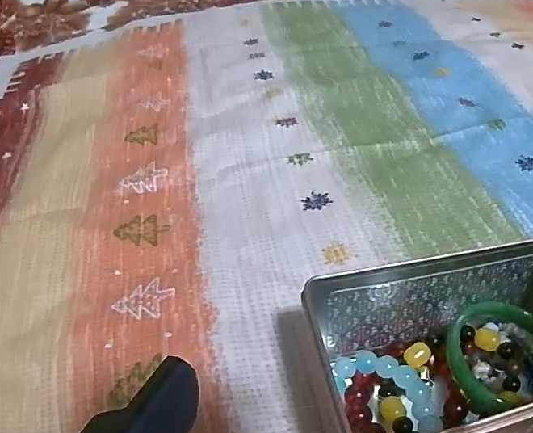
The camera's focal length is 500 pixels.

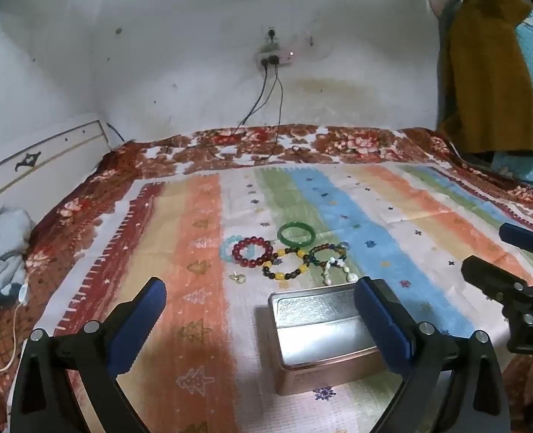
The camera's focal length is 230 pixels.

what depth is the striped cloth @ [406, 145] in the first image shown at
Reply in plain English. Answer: The camera is 41.7 centimetres from the striped cloth @ [406, 145] in the first image shown.
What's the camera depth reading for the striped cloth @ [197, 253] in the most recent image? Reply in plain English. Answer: That's 40.2 centimetres.
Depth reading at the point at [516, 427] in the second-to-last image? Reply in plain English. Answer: About 15.7 centimetres from the camera.
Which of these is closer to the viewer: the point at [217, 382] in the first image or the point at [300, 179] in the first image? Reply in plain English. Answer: Should be the point at [217, 382] in the first image.
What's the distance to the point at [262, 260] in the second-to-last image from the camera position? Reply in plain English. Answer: The point at [262, 260] in the second-to-last image sits about 32.9 centimetres away.
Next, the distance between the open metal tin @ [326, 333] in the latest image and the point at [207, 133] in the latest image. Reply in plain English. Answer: Estimated: 107.5 centimetres.
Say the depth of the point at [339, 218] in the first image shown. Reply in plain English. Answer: It's roughly 35.2 centimetres from the lens.
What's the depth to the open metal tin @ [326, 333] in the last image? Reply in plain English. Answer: 25.4 centimetres or so.
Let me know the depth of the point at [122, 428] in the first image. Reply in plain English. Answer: 8.7 centimetres.
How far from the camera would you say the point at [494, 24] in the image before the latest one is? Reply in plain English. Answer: 64.0 centimetres from the camera.
